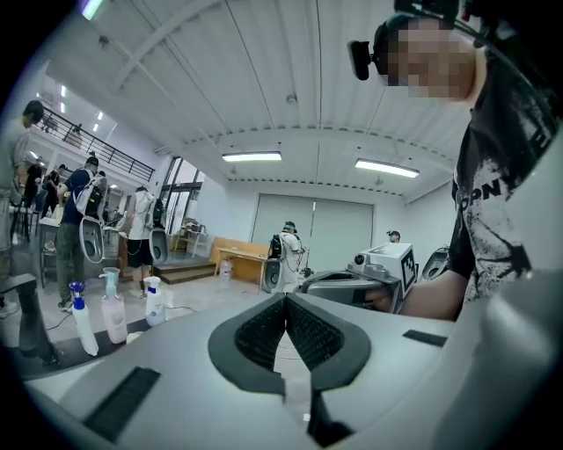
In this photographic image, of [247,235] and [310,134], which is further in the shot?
[247,235]

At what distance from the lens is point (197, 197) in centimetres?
472.3

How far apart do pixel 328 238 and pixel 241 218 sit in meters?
2.64

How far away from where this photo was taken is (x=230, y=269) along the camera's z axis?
3081 mm

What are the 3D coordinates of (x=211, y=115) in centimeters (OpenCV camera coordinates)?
(-116.3, -179.7, 160.8)

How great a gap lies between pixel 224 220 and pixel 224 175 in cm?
142.4

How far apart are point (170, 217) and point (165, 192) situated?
5.076ft

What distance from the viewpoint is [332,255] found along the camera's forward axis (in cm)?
349.6

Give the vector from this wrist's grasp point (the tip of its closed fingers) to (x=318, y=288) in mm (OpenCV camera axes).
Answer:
(30, 16, 30)

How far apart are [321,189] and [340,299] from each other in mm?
3819

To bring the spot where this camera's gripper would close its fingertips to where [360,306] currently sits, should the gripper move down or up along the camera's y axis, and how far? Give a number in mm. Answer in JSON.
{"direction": "down", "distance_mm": 44}

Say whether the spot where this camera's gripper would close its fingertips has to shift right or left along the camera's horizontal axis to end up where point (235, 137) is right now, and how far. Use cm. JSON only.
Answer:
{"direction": "left", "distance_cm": 88.2}

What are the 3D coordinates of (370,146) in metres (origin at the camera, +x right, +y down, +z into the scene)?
(1.321, -1.235, 1.636)

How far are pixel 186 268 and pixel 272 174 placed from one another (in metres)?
3.15

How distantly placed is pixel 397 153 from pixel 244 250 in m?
3.92

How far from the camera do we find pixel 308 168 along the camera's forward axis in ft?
9.45

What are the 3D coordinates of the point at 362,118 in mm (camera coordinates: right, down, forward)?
(1057, -1466, 1333)

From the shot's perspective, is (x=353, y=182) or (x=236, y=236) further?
(x=236, y=236)

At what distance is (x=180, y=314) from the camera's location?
1.27 metres

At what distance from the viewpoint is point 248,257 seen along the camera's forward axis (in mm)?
2920

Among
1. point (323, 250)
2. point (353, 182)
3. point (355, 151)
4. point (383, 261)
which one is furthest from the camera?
point (323, 250)

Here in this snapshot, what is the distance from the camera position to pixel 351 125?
59.39 inches

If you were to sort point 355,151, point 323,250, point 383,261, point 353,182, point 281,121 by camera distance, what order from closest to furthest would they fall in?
point 383,261 < point 281,121 < point 355,151 < point 353,182 < point 323,250

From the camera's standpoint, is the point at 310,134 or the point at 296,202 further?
the point at 296,202

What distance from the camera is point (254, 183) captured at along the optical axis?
4042mm

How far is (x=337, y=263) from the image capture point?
3445 mm

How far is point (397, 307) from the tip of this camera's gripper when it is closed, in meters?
0.17
